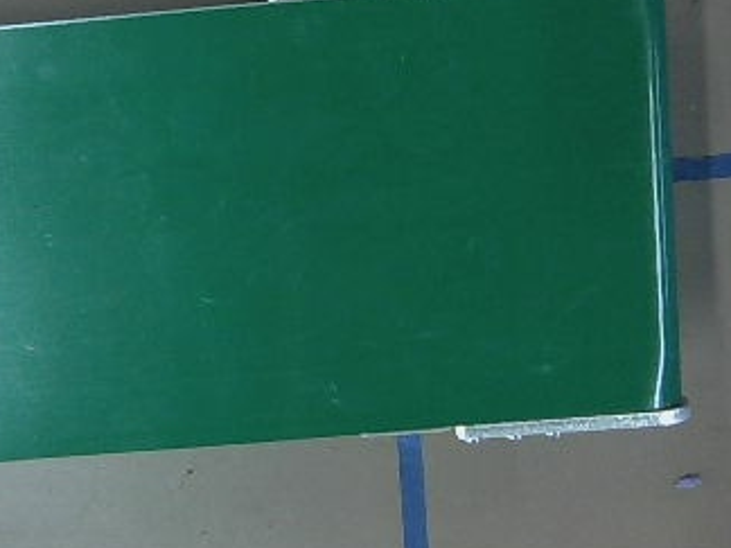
Quick one: depth of point (468, 147), in centimeters? Digits only.
=> 35.8
Given point (240, 476) and point (172, 43), return the one closer to the camera.
=> point (172, 43)
Point (41, 149) is how far from the camera, in centimeters? Digits only.
=> 35.2
Let me know whether point (296, 10) is farther from the camera than 50 centimetres.
=> no
Let me know the depth of point (495, 71). I need it in centimeters. Digits only.
=> 35.3
Is point (402, 165) more distant from the camera than 20 centimetres?
=> yes
Estimate the real-world distance between point (240, 476) and point (468, 147). I need it in centimeters. Digits only.
=> 17.7
